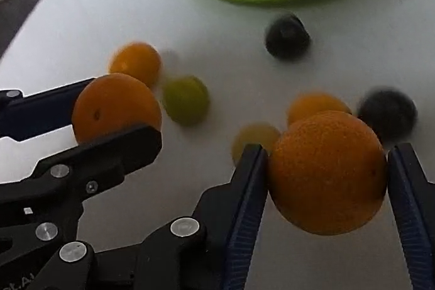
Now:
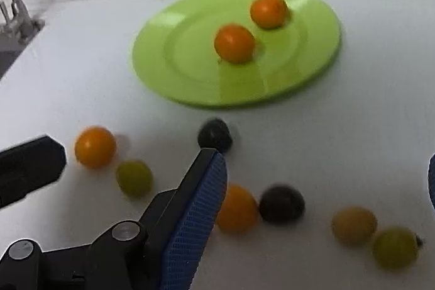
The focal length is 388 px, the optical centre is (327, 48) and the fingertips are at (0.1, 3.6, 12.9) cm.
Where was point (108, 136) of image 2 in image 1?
[151, 53]
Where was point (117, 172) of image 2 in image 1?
[164, 94]
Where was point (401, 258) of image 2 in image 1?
out of view
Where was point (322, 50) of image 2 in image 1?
out of view
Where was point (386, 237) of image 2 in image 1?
out of view
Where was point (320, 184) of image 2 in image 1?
[429, 85]
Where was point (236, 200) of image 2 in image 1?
[327, 111]
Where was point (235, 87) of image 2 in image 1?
out of view
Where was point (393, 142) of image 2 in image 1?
out of view
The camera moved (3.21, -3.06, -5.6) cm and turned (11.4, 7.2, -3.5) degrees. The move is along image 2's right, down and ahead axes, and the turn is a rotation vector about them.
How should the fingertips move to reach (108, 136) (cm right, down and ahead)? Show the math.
Same point in image 1: (151, 53)
Lens distortion: too large to triangulate
Estimated depth ~ 26.9 cm
Right of the camera ~ -17.5 cm
Down from the camera ~ 7.0 cm
From the fingertips = (right, down, depth) - fingertips = (-17.5, 7.0, 26.9) - (0.1, 3.6, 12.9) = (-17.6, 3.4, 14.0) cm
Is that point where the fingertips would close? no
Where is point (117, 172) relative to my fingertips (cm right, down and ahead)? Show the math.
Same point in image 1: (164, 94)
Lens distortion: too large to triangulate
Estimated depth ~ 24.3 cm
Right of the camera ~ -15.3 cm
Down from the camera ~ 9.0 cm
From the fingertips = (right, down, depth) - fingertips = (-15.3, 9.0, 24.3) - (0.1, 3.6, 12.9) = (-15.4, 5.4, 11.4) cm
Is that point where the fingertips would close? no
